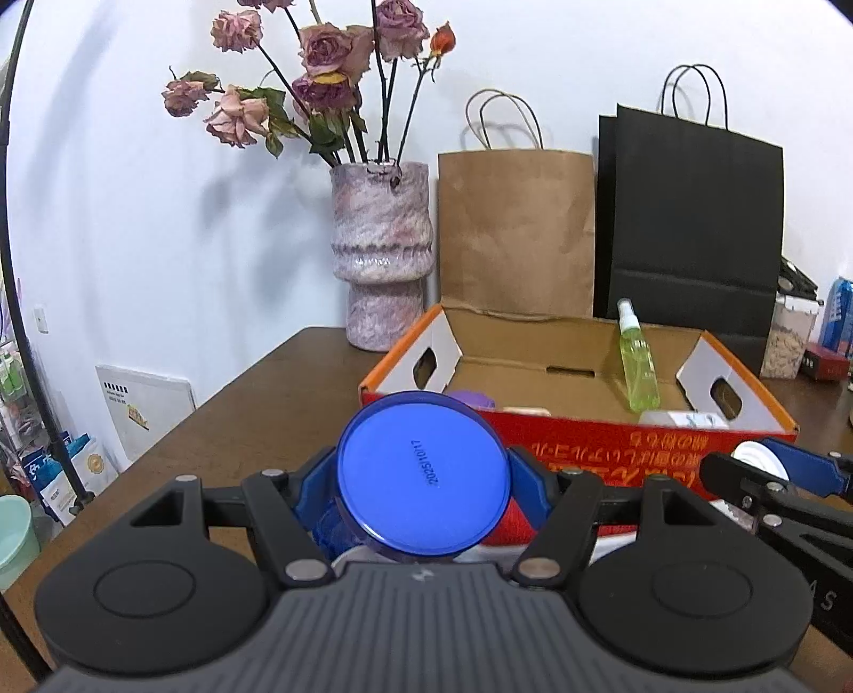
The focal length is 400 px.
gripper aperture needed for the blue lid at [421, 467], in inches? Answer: 2.4 inches
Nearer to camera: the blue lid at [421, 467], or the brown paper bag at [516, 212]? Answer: the blue lid
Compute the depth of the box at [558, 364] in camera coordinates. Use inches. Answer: 17.9 inches
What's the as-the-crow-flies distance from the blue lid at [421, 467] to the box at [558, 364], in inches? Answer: 14.2 inches
